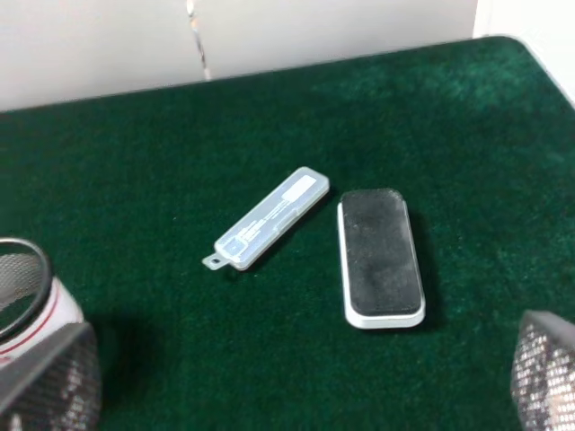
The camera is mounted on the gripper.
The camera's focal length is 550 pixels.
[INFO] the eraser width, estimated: 6.1 cm
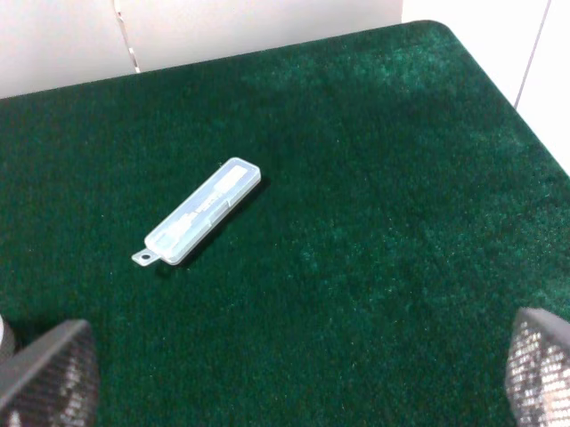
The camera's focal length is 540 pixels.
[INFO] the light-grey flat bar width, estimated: 3.9 cm
